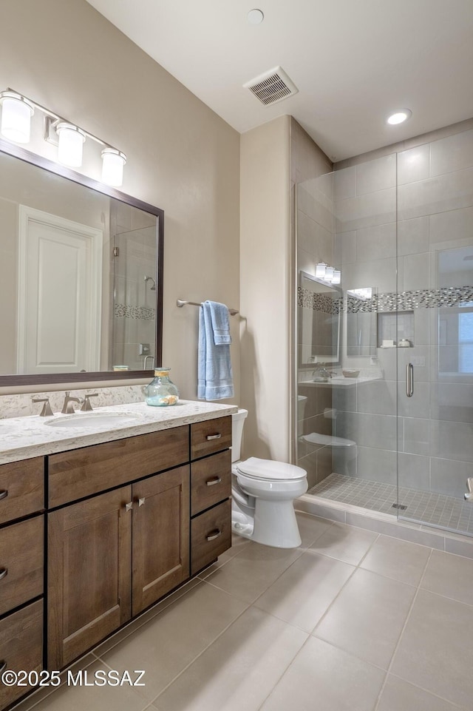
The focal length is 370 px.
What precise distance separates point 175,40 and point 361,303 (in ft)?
6.67

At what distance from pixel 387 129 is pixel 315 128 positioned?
0.54m

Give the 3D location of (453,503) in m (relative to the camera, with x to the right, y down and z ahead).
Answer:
(1.44, 0.98, 2.47)

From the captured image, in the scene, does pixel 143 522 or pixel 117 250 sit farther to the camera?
pixel 117 250

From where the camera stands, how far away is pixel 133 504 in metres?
1.36

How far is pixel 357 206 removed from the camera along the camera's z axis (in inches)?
115

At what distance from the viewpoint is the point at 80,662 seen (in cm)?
130

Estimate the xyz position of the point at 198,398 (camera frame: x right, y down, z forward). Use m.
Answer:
(-0.25, 0.28, 2.40)

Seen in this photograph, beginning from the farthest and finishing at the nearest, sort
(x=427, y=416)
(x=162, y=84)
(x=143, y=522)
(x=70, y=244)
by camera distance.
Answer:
1. (x=427, y=416)
2. (x=162, y=84)
3. (x=70, y=244)
4. (x=143, y=522)

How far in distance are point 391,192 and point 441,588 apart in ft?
8.33

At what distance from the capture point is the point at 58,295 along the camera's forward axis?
1.65 m

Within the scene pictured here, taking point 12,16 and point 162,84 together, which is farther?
point 162,84

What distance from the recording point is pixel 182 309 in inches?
91.2

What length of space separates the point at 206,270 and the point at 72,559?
1.85 m

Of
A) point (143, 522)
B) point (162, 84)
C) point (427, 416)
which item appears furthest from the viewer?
point (427, 416)

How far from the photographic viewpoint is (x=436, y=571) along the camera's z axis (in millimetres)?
1870

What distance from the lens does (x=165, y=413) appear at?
5.44 ft

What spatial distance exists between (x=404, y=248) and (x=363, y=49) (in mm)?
1258

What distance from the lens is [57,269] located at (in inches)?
64.9

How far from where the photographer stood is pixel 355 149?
10.1 ft

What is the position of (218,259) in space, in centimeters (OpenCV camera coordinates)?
(-13, -68, 263)

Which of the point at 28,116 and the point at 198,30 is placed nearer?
the point at 28,116

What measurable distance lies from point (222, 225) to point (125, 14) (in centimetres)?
121
